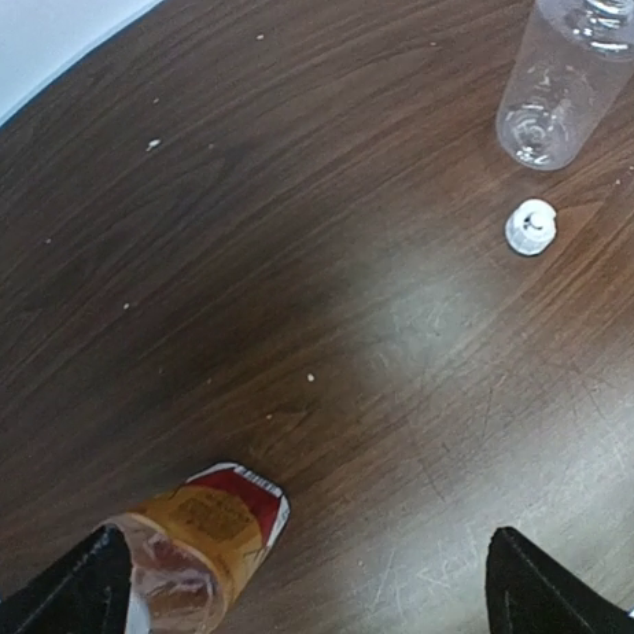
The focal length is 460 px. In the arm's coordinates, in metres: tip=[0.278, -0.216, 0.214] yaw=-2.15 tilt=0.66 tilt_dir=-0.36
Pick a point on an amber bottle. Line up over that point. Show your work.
Amber bottle: at (198, 535)
Going straight down, the gripper lands at: (357, 465)
Error right in the image ~ -0.062 m
Error up in the image ~ -0.022 m
Image right, in the arm's axes = (cos(yaw), sin(yaw)) = (cos(-2.15), sin(-2.15)) = (-0.547, -0.837)
Image up, in the arm's axes = (-sin(yaw), cos(yaw)) = (0.837, -0.547)
Move = error right * image right + error up * image up = -0.062 * (-0.547, -0.837) + (-0.022) * (0.837, -0.547) = (0.015, 0.064) m
Target = tip + move = (0.278, -0.216) + (0.015, 0.064) = (0.293, -0.152) m
Length of the move = sqrt(0.015**2 + 0.064**2) = 0.066 m
Already lined up (within 0.02 m)? 0.066 >= 0.02, so no
